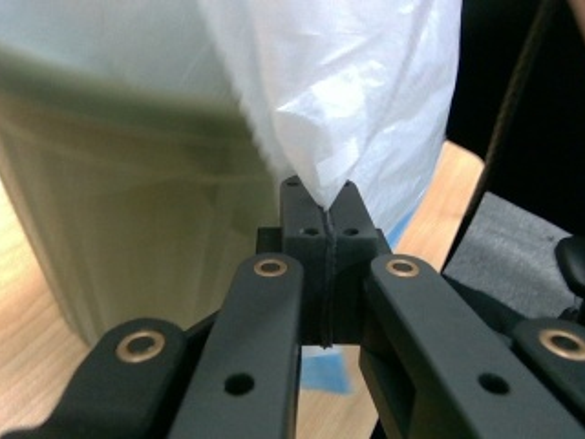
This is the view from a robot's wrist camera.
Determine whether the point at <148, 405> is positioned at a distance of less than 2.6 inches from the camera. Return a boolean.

true

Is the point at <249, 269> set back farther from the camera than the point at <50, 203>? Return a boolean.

false

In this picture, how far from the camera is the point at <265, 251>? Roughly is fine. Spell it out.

four inches

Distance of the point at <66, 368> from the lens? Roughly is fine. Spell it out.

nine inches

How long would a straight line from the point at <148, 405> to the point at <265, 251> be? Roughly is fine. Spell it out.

two inches

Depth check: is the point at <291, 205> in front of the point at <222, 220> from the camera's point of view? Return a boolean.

true

